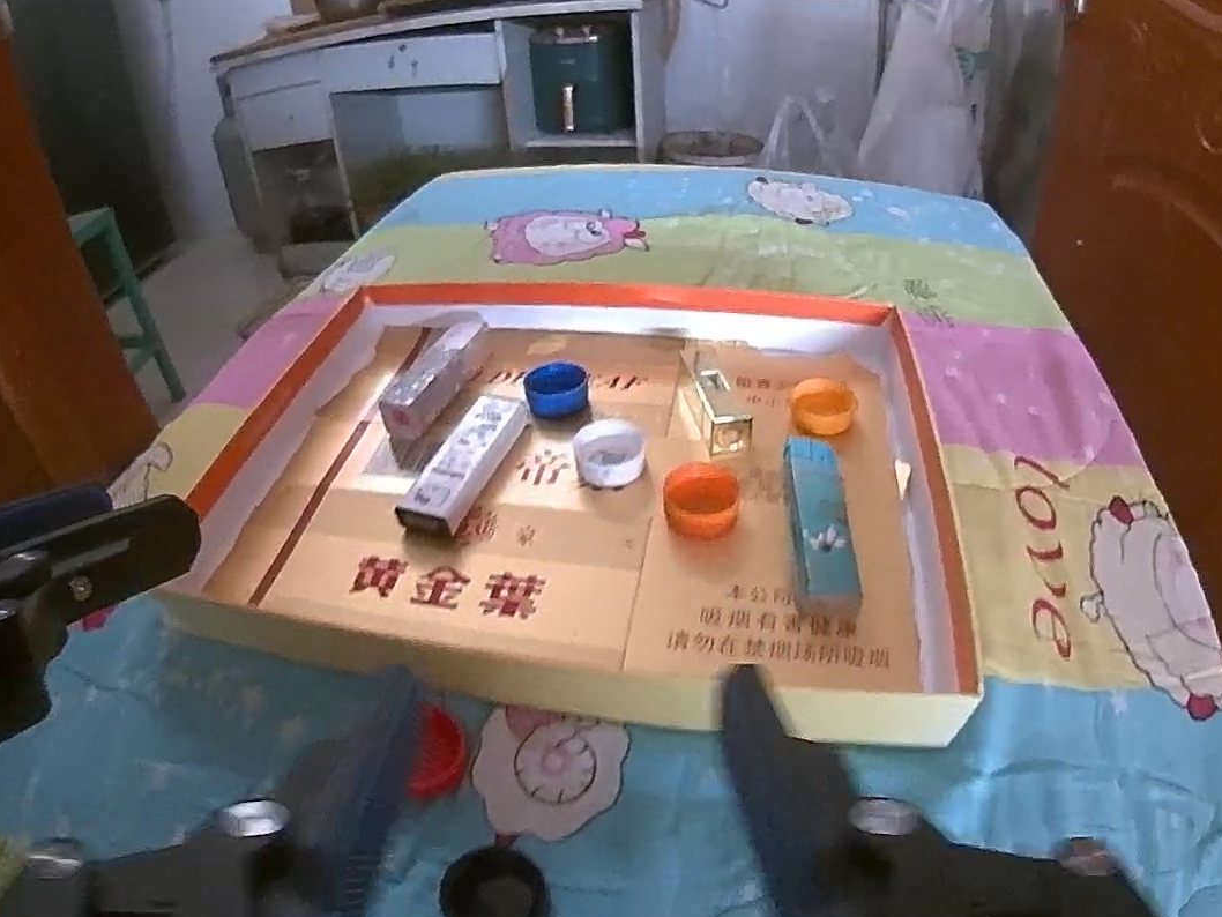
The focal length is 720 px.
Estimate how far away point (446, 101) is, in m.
1.811
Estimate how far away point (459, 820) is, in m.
0.199
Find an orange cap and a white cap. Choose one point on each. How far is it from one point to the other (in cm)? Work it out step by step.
Orange cap: pixel (702, 501), depth ~ 27.7 cm
White cap: pixel (610, 453), depth ~ 30.1 cm
Gap in the image plane ~ 4.1 cm
Depth gap = 30.1 - 27.7 = 2.4 cm
Total distance = sqrt(gap in the image plane**2 + depth gap**2) = sqrt(4.1**2 + 2.4**2) = 4.8 cm
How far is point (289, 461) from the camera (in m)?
0.329
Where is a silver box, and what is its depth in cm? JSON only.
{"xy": [429, 392], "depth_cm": 33.0}
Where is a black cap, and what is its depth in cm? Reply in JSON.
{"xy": [494, 900], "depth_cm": 17.3}
